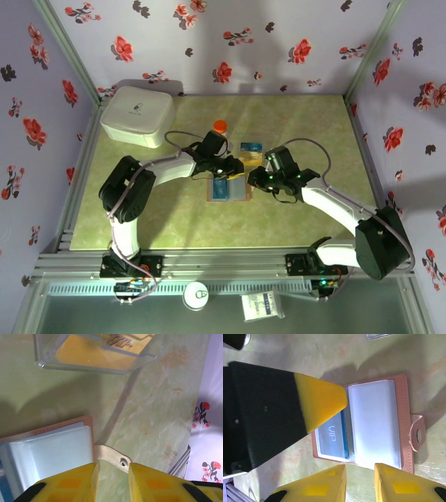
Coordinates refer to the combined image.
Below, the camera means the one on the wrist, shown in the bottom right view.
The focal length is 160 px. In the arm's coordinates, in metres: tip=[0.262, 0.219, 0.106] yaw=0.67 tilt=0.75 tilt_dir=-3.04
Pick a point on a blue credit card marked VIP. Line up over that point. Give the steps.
Blue credit card marked VIP: pixel (329, 435)
Spot straight below the gripper: (413, 440)
Gap right in the image ≈ -0.114 m
Gap up in the image ≈ -0.009 m (measured parallel to the ground, though from here the point appears above the landing spot)
Image right, in the arm's axes = (cos(yaw), sin(yaw)) = (cos(0.67), sin(0.67)) = (0.784, 0.621)
Image up, in the arm's axes = (-sin(yaw), cos(yaw)) = (-0.621, 0.784)
Move = gap right × image right + gap up × image up = -0.114 × (0.784, 0.621) + (-0.009) × (-0.621, 0.784) = (-0.084, -0.078) m
Goal = tip + move = (0.262, 0.219) + (-0.084, -0.078) = (0.178, 0.141) m
Length of the move = √((-0.084)² + (-0.078)²) = 0.115 m
Lined up already (within 0.02 m)? 0.115 ≥ 0.02, so no
